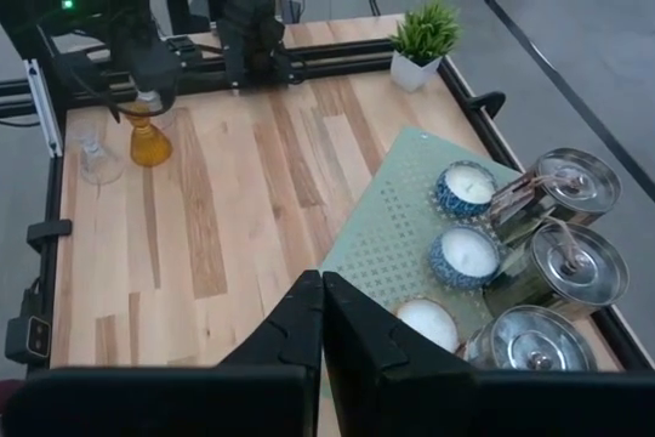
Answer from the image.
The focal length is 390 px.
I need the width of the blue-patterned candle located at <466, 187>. around 5.8cm
